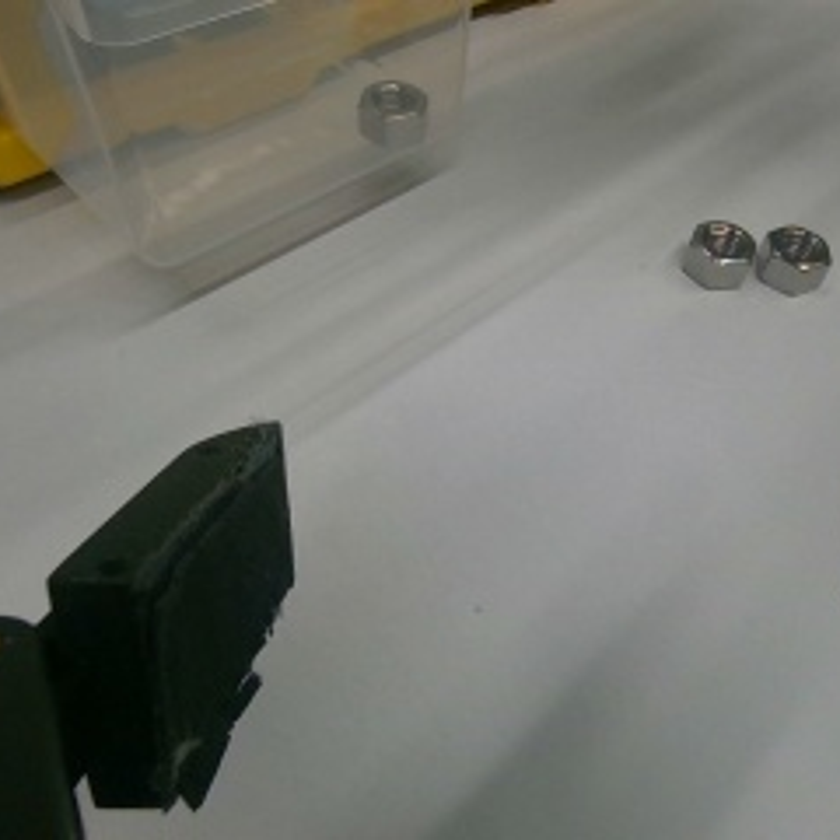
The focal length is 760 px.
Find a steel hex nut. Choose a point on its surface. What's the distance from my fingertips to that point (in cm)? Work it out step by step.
Where the fingertips would meet: pixel (572, 470), depth ≈ 11.4 cm
Steel hex nut: pixel (390, 103), depth ≈ 24.7 cm
Forward = object depth - fingertip depth = 24.7 - 11.4 = 13.3 cm
Right of the fingertips ≈ -4.8 cm
Down from the fingertips ≈ -11.1 cm
Total distance = sqrt(forward^2 + right^2 + down^2) = sqrt(13.3^2 + (-4.8)^2 + (-11.1)^2) = 18.0 cm
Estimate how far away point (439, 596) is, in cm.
18.6
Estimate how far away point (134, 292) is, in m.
0.238
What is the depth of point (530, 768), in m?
0.164
